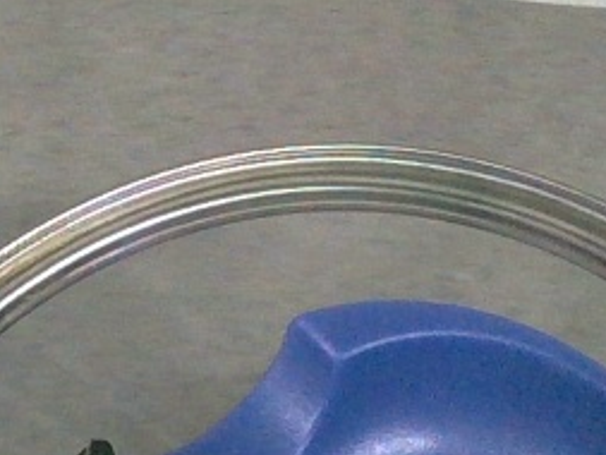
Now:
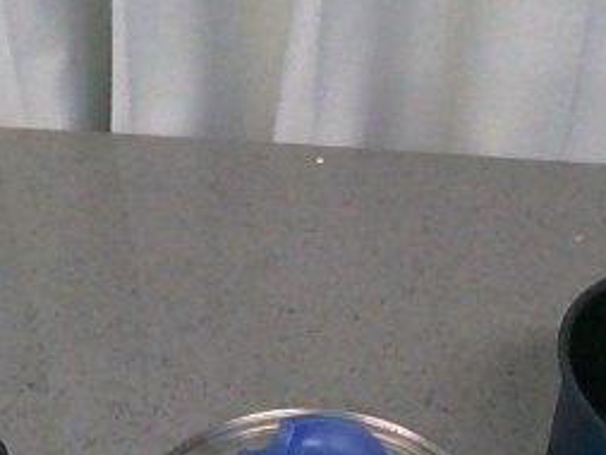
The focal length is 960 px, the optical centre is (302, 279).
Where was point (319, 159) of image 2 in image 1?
out of view
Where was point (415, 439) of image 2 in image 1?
out of view
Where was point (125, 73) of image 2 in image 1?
out of view
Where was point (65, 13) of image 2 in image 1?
out of view
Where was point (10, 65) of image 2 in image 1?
out of view
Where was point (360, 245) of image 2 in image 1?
out of view
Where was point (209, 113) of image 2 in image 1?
out of view
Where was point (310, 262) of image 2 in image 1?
out of view
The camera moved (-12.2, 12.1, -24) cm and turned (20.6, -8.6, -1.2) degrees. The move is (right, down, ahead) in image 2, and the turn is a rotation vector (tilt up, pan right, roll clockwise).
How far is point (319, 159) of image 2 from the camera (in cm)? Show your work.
Same point in image 1: out of view, so can't triangulate
Depth by eye ≈ 73.7 cm
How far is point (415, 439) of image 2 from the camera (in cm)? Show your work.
Same point in image 1: out of view, so can't triangulate
Depth by eye ≈ 45.1 cm
